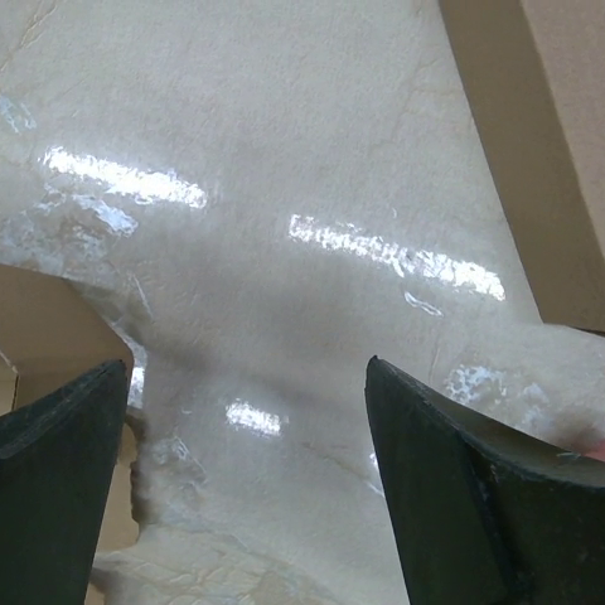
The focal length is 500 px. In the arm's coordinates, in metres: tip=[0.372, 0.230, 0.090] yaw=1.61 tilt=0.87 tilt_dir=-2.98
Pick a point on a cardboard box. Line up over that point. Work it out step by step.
Cardboard box: at (550, 72)
Spot straight below the gripper: (270, 348)
Offset right in the picture ≈ 0.094 m
Offset up in the picture ≈ 0.091 m
Picture right, in the arm's axes = (cos(yaw), sin(yaw)) = (cos(1.61), sin(1.61)) = (-0.039, 0.999)
Picture up, in the arm's axes = (-sin(yaw), cos(yaw)) = (-0.999, -0.039)
Move = offset right × picture right + offset up × picture up = 0.094 × (-0.039, 0.999) + 0.091 × (-0.999, -0.039) = (-0.095, 0.090) m
Target = tip + move = (0.372, 0.230) + (-0.095, 0.090) = (0.277, 0.320) m
Distance to move = √((-0.095)² + 0.090²) = 0.131 m
Lined up to begin with (within 0.02 m)? 0.131 ≥ 0.02, so no
